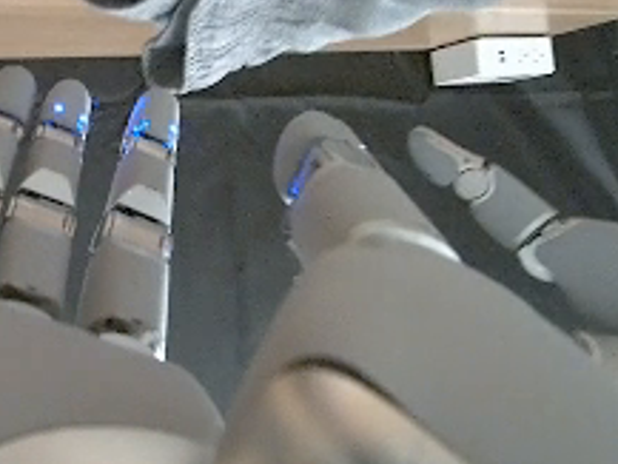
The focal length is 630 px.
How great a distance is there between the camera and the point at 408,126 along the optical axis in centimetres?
92.2

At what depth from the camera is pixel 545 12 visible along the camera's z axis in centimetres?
90.1

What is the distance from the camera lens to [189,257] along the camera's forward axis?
0.689 metres

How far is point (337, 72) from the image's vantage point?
0.849m

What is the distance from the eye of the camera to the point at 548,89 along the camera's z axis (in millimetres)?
1104

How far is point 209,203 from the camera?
2.330 feet

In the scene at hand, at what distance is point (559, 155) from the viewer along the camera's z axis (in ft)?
3.623

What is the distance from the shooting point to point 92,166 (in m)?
0.616
